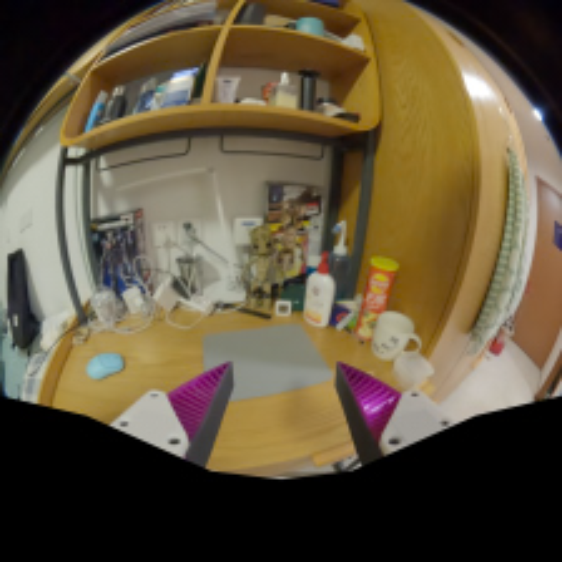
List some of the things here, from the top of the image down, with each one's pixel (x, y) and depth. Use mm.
red chip canister: [382, 272]; 452 mm
white bottle: [319, 289]; 541 mm
small white cube: [282, 307]; 631 mm
white mug: [392, 329]; 430 mm
gray mat: [269, 360]; 469 mm

